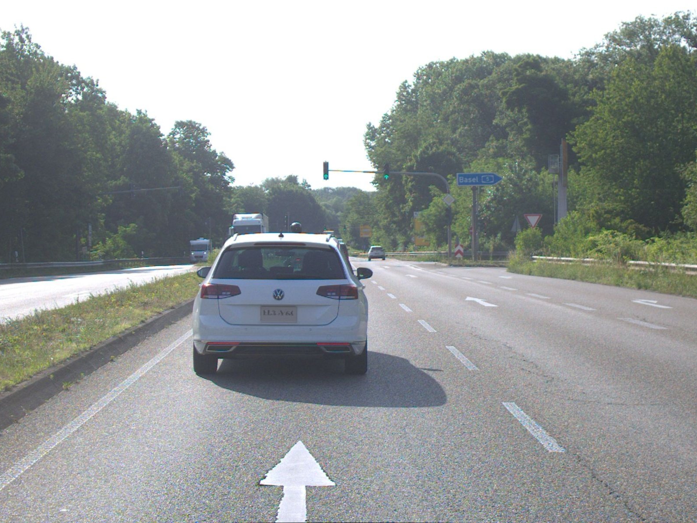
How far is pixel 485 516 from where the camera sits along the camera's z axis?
8.07 meters

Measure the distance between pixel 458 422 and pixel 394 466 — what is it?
2176mm

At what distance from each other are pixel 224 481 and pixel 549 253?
2452 inches

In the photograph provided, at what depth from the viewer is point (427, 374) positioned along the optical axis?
51.6 ft

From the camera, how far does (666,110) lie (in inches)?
2965

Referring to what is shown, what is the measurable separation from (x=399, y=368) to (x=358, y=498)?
762 cm

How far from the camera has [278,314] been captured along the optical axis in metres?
13.9

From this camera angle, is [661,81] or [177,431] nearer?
[177,431]

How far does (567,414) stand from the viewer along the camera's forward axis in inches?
494

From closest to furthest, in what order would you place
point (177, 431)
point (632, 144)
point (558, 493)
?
point (558, 493) → point (177, 431) → point (632, 144)

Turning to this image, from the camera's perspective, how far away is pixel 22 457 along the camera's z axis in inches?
394

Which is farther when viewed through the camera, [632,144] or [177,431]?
[632,144]

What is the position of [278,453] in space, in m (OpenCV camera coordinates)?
(-0.47, 1.29, 10.11)

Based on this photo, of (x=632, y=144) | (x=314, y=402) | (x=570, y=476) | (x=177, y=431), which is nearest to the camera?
(x=570, y=476)

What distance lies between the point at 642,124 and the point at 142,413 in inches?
2567

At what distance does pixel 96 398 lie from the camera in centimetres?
1331

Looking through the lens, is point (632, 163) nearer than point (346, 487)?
No

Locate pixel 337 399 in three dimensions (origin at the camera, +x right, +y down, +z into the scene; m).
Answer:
(-0.09, 1.23, 13.47)

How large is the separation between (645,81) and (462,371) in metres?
63.1

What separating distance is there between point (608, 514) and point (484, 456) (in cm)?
202

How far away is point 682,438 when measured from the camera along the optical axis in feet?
36.6

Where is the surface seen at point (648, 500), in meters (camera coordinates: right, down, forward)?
(1.72, 1.36, 8.57)

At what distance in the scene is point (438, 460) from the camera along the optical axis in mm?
9968
